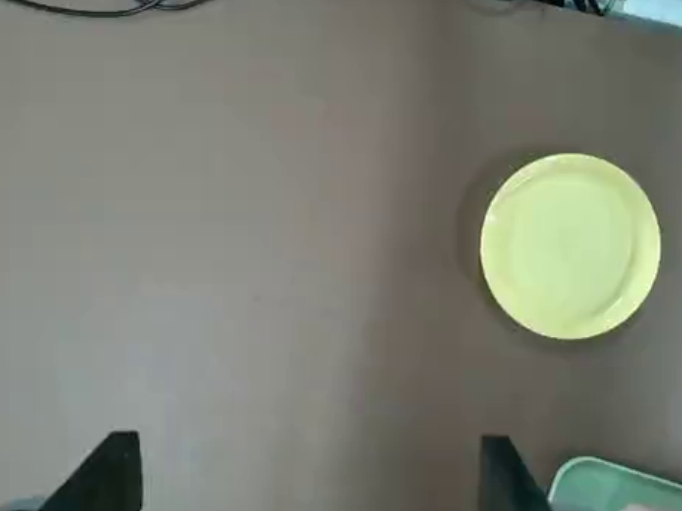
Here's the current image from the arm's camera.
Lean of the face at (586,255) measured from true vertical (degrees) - 89°
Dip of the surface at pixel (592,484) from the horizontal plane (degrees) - 1°
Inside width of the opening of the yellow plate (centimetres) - 17.2 cm
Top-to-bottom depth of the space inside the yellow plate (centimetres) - 1.3 cm
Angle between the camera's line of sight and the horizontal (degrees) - 87°
